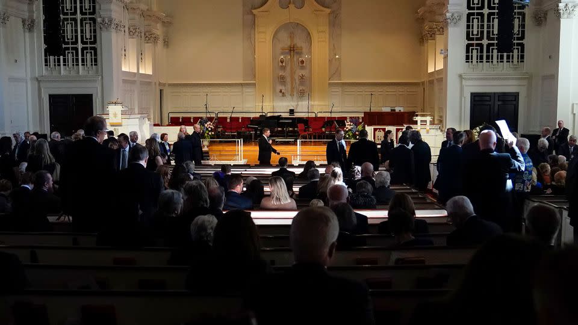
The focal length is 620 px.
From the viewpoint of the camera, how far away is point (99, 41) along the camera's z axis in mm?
22797

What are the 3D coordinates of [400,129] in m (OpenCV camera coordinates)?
(4.00, -1.20, 22.36)

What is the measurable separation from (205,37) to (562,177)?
909 inches

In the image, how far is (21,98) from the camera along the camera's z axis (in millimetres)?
22266

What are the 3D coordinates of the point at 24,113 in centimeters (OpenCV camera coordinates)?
(-949, -176, 2238)

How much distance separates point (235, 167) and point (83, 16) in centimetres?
1194

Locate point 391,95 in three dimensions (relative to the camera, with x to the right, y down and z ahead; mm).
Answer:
(4907, -3209, 29828)

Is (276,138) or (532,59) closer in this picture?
(532,59)

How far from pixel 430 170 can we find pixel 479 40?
897cm

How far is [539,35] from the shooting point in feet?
69.0

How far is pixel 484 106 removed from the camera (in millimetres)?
21484

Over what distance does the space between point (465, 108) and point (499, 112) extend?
1217 millimetres

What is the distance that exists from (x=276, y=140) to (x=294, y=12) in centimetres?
771

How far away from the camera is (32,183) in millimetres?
7953

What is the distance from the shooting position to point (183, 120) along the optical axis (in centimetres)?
2816

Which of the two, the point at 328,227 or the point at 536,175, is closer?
the point at 328,227

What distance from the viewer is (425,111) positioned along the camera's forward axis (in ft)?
91.9

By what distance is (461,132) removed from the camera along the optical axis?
33.6 ft

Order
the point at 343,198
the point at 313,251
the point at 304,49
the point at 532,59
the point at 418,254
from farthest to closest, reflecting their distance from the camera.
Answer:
the point at 304,49 > the point at 532,59 > the point at 343,198 > the point at 418,254 > the point at 313,251

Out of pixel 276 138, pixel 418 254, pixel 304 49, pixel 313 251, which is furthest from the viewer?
pixel 304 49

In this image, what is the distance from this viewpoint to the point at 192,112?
3008cm

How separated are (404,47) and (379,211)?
23051 millimetres
